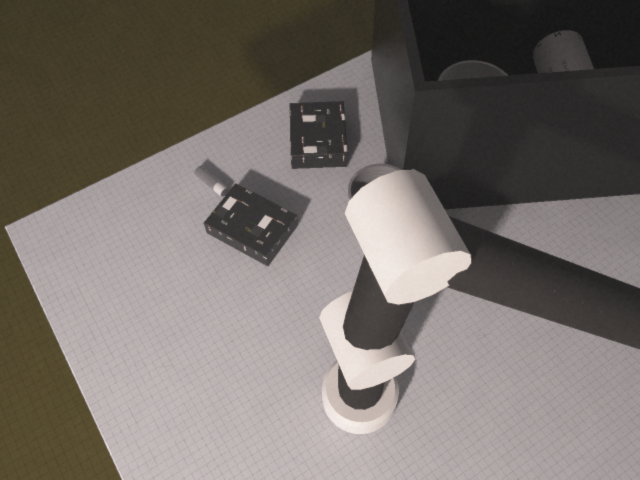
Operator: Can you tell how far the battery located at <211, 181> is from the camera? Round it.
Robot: approximately 34 inches
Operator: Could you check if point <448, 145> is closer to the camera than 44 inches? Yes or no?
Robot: yes
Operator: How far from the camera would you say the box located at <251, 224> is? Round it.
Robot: approximately 32 inches
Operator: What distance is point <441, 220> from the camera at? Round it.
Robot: approximately 17 inches
